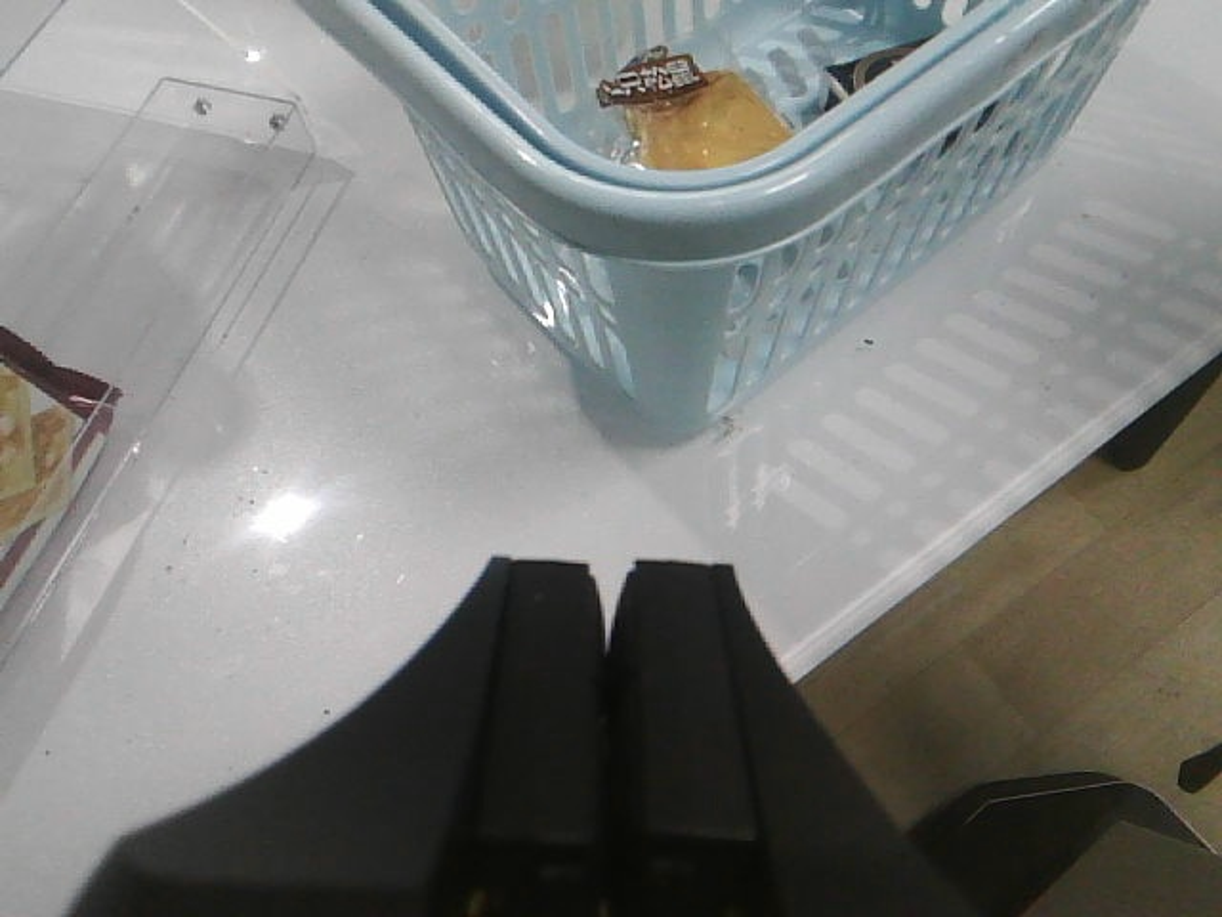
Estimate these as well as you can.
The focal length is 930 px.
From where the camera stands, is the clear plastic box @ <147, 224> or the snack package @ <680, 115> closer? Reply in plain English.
Pretty sure it's the snack package.

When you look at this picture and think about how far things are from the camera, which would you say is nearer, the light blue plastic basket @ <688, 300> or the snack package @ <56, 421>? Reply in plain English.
I'd say the light blue plastic basket.

